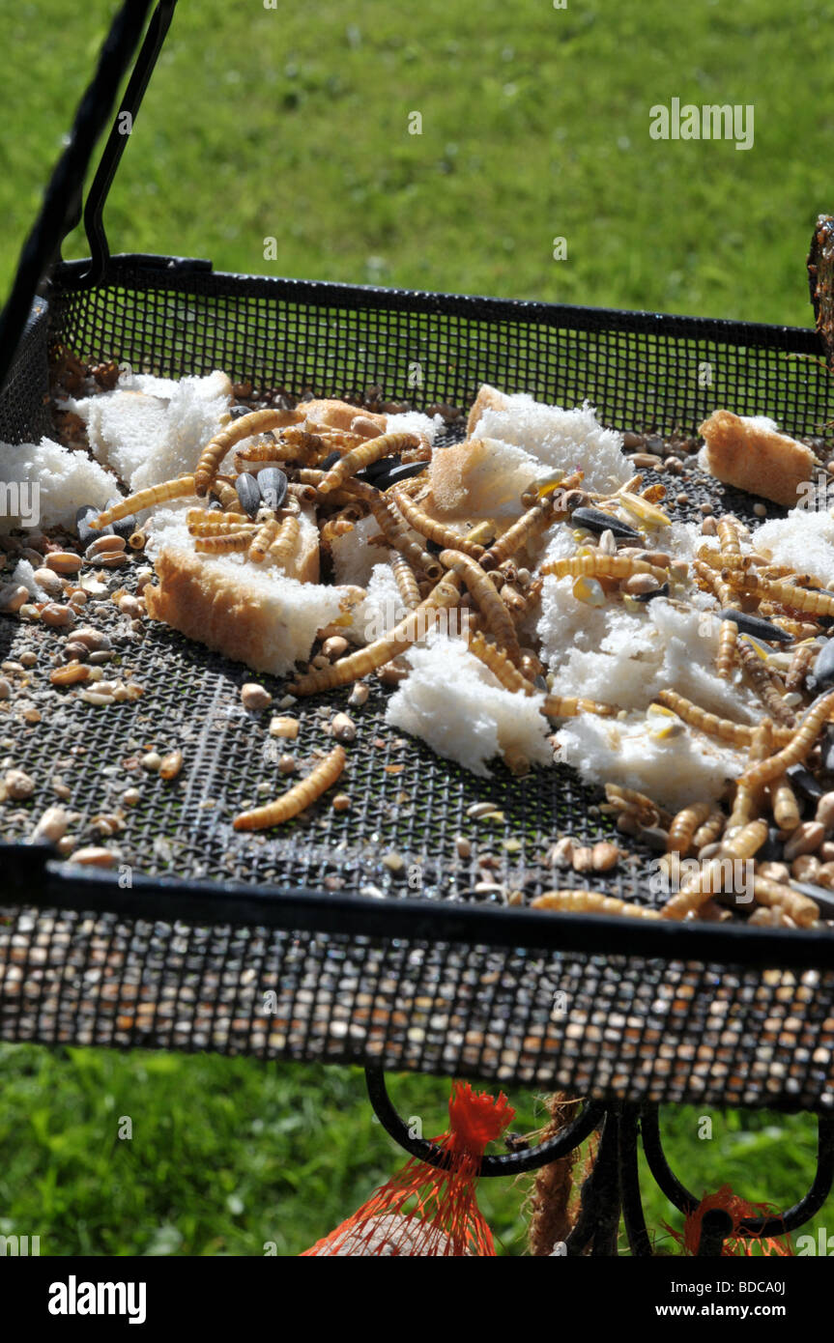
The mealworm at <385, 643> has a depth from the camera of 11.2 in.
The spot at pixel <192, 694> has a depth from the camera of 11.1 in.
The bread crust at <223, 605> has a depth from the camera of 11.2 in.
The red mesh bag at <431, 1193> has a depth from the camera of 11.6 in.
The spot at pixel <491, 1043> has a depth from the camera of 9.4 in.
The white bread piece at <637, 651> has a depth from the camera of 11.1 in.
